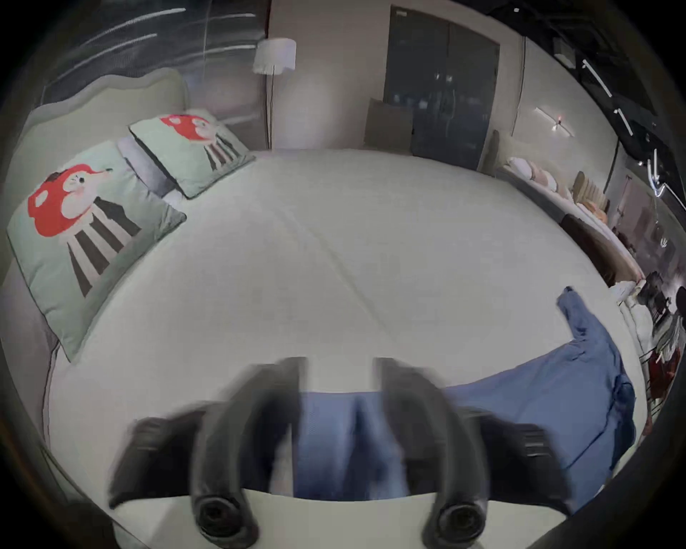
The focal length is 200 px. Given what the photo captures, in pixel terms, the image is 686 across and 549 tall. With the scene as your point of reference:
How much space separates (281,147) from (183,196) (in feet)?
6.847

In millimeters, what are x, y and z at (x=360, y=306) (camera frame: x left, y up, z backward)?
(-20, -38, -238)

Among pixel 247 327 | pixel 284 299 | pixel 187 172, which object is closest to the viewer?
pixel 247 327

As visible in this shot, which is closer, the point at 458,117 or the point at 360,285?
the point at 360,285

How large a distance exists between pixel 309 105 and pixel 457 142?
1.899 m

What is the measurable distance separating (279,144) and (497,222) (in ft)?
8.059

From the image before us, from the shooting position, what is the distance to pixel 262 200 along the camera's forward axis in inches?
17.23

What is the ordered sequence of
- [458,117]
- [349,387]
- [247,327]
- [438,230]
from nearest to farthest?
[349,387]
[247,327]
[438,230]
[458,117]

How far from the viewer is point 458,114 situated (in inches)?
68.68

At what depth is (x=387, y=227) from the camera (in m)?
0.371

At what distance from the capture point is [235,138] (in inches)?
24.98

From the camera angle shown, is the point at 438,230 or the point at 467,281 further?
the point at 438,230

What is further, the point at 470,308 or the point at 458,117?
the point at 458,117

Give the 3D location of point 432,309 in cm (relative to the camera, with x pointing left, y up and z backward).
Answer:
(-11.2, -4.5, -23.7)

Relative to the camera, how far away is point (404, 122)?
4.208 feet

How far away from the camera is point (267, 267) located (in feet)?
0.908

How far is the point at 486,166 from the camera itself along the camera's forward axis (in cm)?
210.0

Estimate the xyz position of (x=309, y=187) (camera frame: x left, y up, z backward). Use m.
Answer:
(0.088, 0.228, -0.499)

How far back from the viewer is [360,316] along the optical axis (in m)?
0.227

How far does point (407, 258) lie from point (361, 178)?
14.91 inches

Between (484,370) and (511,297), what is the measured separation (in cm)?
15.5

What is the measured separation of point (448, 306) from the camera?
242 mm

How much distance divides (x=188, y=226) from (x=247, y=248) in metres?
0.204
